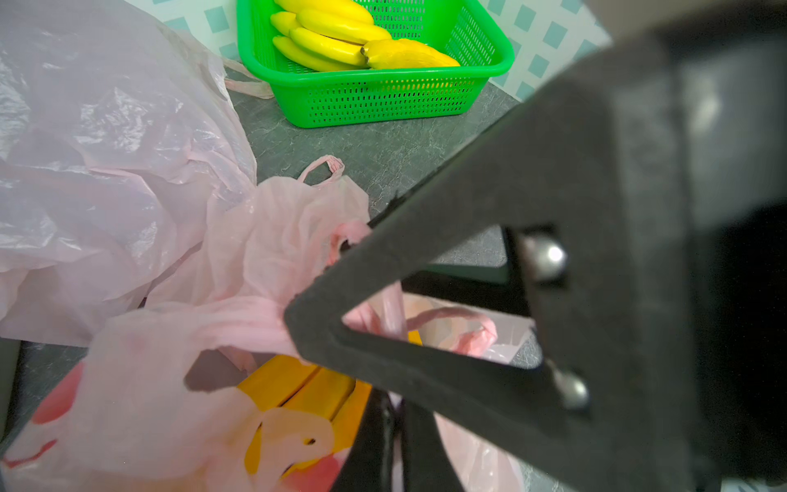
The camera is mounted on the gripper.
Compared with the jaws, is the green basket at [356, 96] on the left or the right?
Left
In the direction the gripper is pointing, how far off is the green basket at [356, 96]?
About 35.2 centimeters
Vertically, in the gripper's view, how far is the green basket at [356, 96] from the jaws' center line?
8.1 centimeters up
